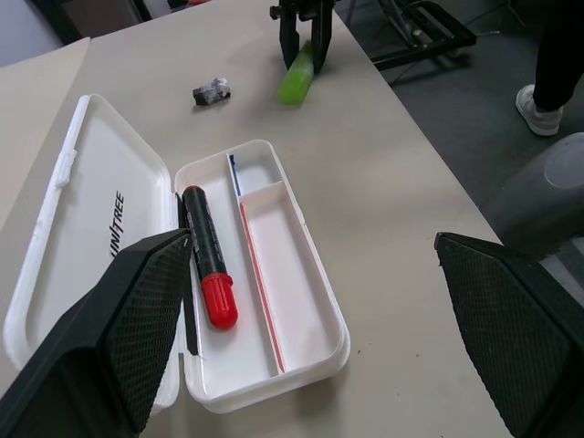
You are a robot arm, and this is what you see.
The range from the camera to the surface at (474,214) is 23 cm.
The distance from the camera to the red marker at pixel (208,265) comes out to 22 cm.
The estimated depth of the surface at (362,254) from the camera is 22 cm.
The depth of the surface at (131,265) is 7 cm.
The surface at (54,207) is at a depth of 16 cm.
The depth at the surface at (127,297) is 6 cm.
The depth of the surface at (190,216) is 26 cm.
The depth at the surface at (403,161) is 27 cm.
